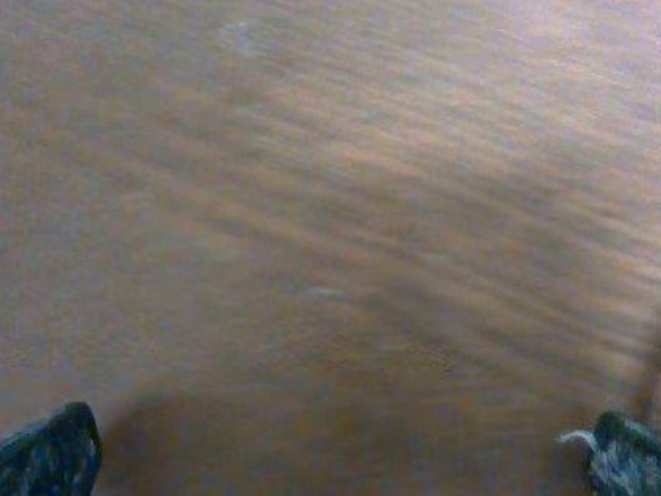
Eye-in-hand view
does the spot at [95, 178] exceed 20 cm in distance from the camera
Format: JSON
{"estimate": false}
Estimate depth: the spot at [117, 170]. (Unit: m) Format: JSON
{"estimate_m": 0.119}
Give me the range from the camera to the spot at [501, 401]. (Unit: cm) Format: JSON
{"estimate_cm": 10.2}
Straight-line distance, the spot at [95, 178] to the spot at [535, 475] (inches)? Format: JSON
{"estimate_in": 4.6}
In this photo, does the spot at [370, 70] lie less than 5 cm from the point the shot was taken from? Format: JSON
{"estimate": false}
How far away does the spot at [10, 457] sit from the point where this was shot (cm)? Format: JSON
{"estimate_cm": 7.2}
